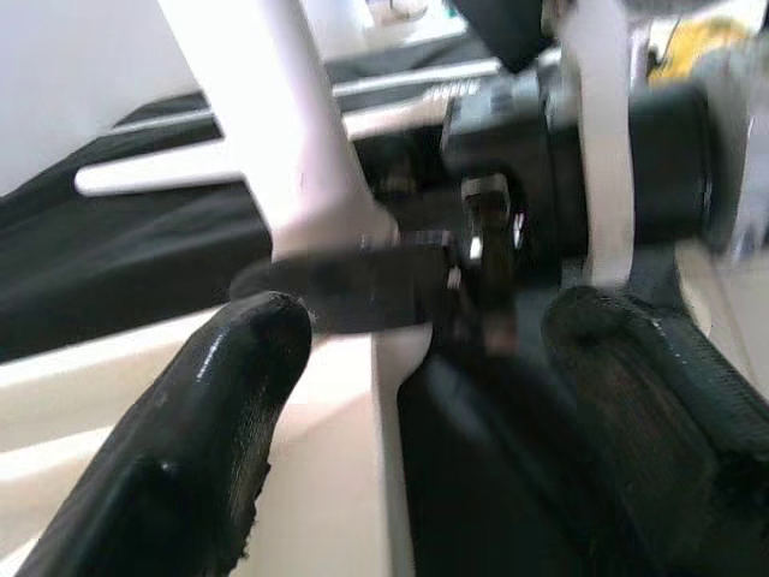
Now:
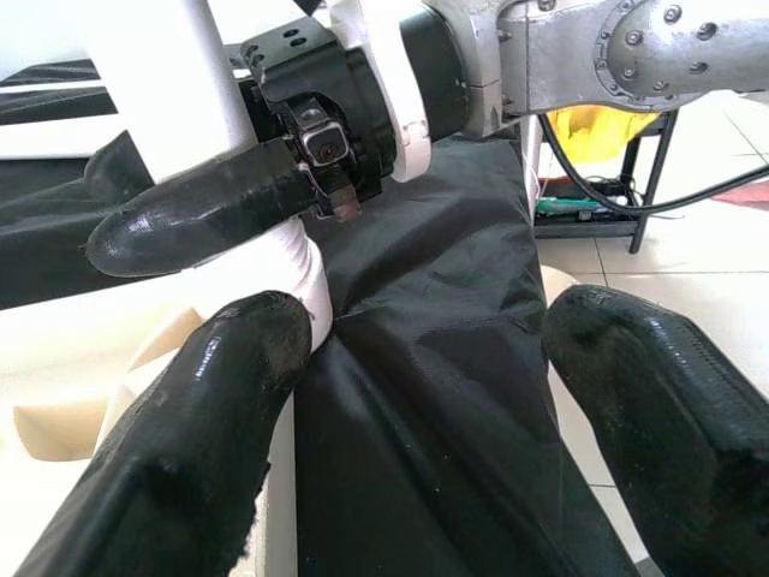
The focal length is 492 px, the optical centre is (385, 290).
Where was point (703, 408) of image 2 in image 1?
on the gripper
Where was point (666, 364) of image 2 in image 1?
on the gripper
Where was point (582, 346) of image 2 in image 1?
on the gripper
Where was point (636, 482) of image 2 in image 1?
on the gripper
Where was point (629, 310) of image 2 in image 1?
on the gripper
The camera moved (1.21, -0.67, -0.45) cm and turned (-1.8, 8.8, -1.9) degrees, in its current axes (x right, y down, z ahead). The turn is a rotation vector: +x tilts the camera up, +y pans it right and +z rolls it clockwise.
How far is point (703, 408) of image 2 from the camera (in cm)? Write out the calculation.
Same point in image 1: it moves with the camera, so can't triangulate
Depth by eye ≈ 6.0 cm
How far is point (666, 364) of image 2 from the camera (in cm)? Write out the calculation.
Same point in image 1: it moves with the camera, so can't triangulate
Depth by eye ≈ 6.7 cm
